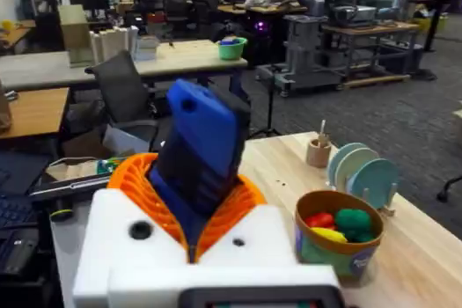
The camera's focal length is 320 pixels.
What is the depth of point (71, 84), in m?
2.046
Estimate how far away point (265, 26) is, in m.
4.479
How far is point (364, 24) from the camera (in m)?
3.950
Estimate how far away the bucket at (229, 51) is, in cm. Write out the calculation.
Physical size ≈ 17.9 cm
Opposite edges: (218, 50), (243, 47)
Apparent size = √((243 − 218)² + (50 − 47)²) = 25 px
Depth = focal length × physical size / apparent size = 320 × 17.9 / 25 = 229.1 cm
